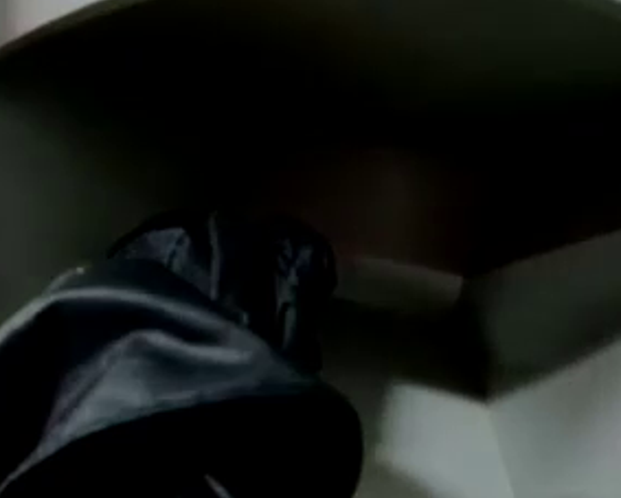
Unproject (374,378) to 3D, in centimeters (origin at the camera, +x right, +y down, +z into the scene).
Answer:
(6.0, 10.9, 28.7)

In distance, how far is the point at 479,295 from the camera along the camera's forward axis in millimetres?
350

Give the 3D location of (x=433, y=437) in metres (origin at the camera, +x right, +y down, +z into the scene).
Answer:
(0.097, 0.127, 0.223)

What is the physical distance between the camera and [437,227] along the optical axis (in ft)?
1.363

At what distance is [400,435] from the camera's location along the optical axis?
0.221m

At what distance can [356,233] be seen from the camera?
1.433ft

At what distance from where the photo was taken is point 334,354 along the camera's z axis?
12.56 inches

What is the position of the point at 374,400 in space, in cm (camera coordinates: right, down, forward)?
(5.6, 11.6, 25.7)

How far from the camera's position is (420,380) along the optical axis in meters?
0.293

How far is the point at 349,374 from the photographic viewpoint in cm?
28.9

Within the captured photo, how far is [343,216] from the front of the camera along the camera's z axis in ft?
1.433

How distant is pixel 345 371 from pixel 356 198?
0.216 meters

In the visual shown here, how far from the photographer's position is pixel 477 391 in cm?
28.3
